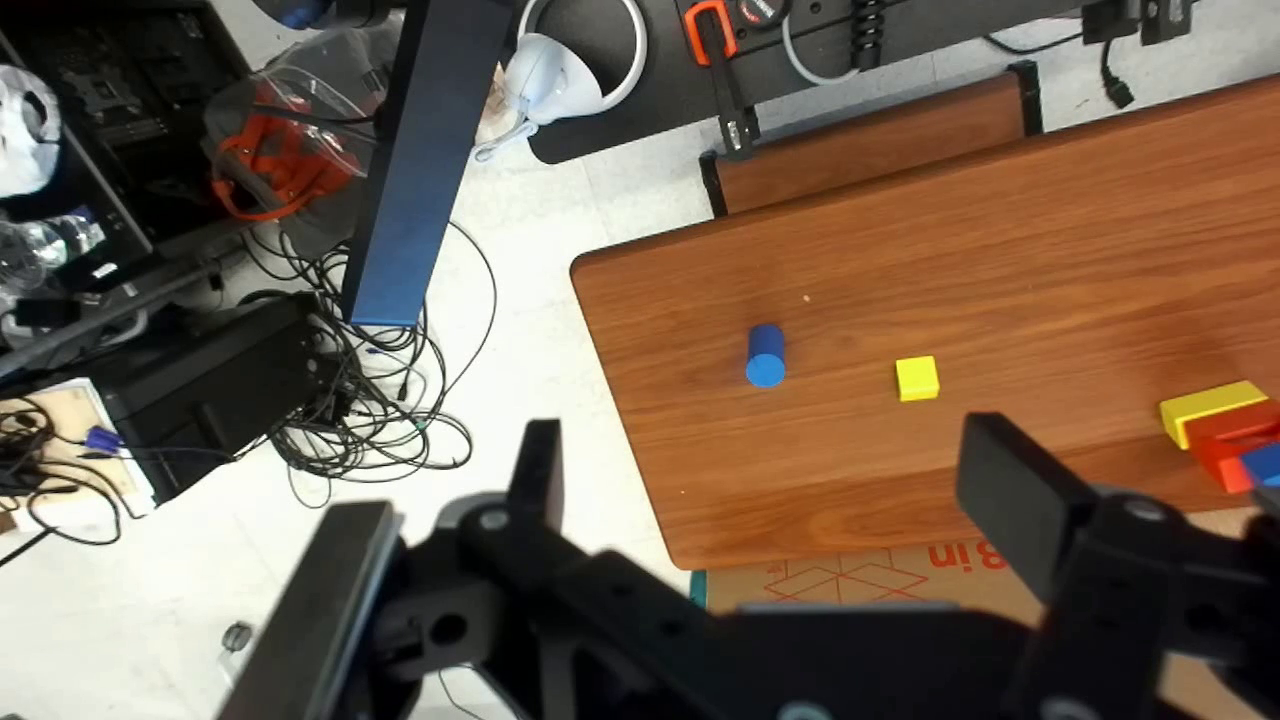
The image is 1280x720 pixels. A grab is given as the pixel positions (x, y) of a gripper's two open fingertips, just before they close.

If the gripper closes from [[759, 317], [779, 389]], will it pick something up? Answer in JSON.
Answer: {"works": true}

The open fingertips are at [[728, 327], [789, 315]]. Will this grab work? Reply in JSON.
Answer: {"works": false, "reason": "misses"}

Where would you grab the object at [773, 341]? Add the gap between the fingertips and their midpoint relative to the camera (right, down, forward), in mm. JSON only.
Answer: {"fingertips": [[736, 359], [796, 349]], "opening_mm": 50, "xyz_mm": [105, -5, 606]}

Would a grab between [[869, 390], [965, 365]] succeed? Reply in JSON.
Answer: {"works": true}

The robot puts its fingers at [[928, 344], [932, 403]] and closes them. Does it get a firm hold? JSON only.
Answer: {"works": true}

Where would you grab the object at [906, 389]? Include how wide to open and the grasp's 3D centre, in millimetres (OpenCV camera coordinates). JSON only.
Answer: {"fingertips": [[882, 378], [946, 373]], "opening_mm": 51, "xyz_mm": [235, 13, 627]}

